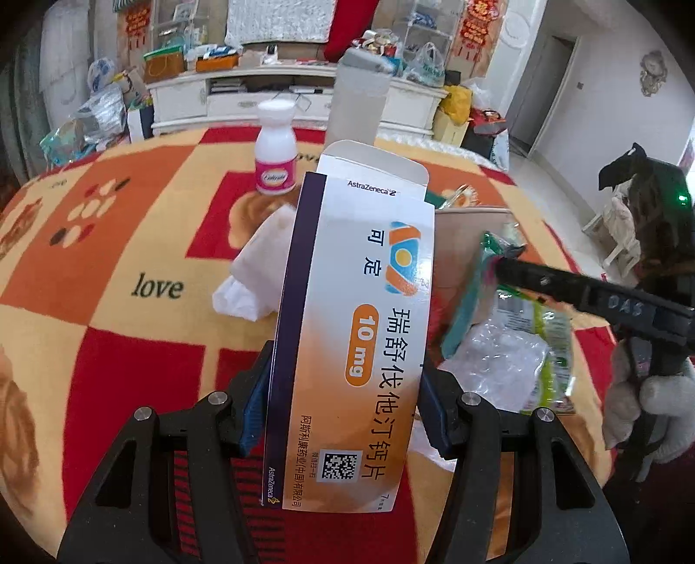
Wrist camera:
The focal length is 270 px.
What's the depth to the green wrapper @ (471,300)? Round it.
Maybe 17 cm.
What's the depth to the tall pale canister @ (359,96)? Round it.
Maybe 24 cm.
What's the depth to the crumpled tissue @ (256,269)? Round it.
Maybe 15 cm.
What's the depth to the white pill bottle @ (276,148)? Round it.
Maybe 26 cm.
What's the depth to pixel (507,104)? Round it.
Maybe 168 cm.
